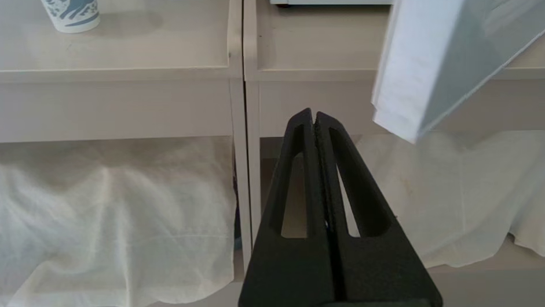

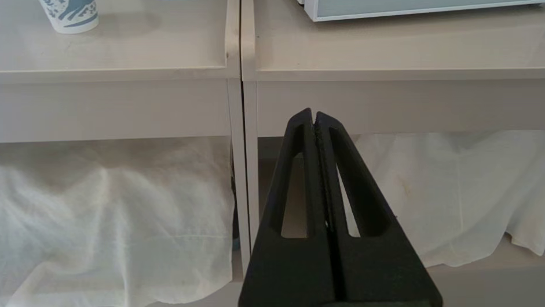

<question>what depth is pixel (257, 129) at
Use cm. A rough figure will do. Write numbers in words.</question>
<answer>forty-eight centimetres</answer>
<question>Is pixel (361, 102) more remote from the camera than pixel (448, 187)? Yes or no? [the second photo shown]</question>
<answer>no</answer>
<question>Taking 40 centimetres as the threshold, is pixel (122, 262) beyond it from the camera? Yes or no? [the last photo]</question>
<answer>yes</answer>
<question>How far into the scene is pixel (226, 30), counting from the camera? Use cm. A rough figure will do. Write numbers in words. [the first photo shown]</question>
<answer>forty-six centimetres</answer>
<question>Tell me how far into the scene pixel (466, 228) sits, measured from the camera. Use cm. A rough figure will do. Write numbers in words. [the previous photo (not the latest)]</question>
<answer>seventy-four centimetres</answer>
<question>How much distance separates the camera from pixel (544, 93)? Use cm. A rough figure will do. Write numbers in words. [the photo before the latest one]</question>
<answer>forty-five centimetres</answer>
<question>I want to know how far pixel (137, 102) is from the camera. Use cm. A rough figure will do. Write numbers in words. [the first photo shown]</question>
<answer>forty-three centimetres</answer>
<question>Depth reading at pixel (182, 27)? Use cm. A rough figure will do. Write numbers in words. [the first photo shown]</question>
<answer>forty-six centimetres</answer>
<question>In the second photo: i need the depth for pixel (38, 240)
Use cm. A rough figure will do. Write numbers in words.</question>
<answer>seventy-three centimetres</answer>
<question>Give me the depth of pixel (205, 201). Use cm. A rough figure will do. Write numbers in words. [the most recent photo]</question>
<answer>seventy-two centimetres</answer>
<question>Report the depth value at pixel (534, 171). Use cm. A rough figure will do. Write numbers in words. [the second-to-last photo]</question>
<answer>sixty-seven centimetres</answer>
